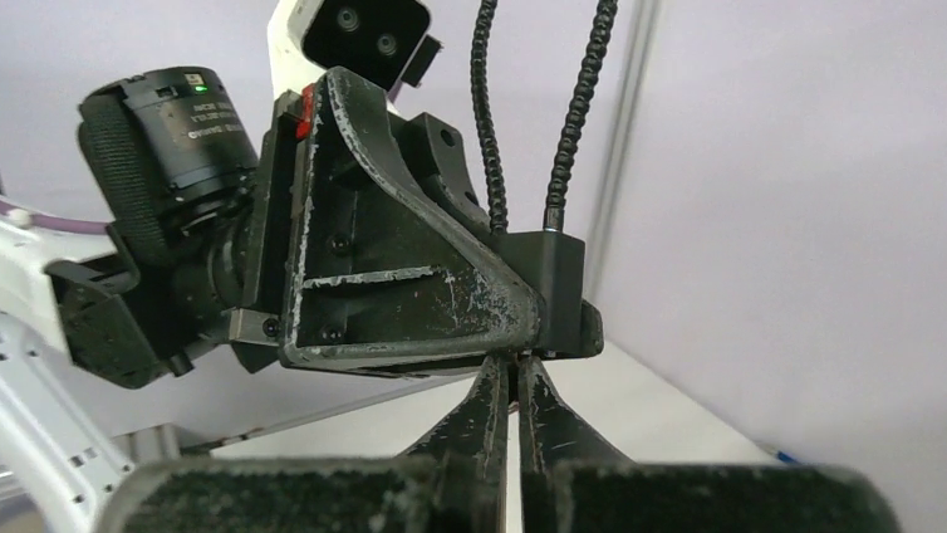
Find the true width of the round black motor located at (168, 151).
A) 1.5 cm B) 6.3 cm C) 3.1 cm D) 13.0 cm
B
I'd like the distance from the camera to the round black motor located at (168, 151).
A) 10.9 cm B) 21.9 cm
B
